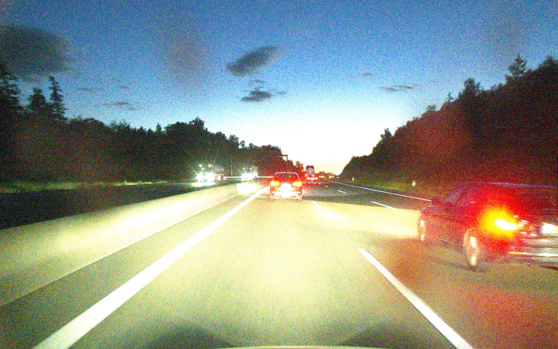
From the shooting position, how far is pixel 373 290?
636cm

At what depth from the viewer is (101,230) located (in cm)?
861

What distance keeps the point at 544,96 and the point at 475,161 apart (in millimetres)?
8437

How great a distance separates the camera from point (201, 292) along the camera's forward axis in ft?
20.0

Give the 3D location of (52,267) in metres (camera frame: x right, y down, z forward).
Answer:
(-3.22, 1.27, 6.54)

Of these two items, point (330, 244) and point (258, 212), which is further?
point (258, 212)

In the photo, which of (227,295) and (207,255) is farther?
(207,255)

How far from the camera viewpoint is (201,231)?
1241 centimetres

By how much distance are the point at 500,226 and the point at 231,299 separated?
405cm

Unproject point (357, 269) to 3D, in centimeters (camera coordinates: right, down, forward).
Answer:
(122, 153, 767)

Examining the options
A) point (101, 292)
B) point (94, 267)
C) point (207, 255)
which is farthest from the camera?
point (207, 255)

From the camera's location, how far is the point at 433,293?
6226 mm

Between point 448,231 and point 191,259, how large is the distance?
4.86 metres

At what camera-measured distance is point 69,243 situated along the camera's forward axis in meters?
7.34

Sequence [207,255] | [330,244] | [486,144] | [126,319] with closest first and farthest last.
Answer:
1. [126,319]
2. [207,255]
3. [330,244]
4. [486,144]

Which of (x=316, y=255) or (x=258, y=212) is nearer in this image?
(x=316, y=255)

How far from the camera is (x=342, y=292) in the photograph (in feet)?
20.3

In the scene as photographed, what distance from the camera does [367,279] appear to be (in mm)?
6964

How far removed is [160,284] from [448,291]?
393cm

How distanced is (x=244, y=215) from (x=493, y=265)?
11.1m

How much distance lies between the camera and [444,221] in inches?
365

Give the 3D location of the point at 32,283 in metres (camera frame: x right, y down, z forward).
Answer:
(-3.16, 1.35, 5.91)

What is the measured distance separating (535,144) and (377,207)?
20257 millimetres
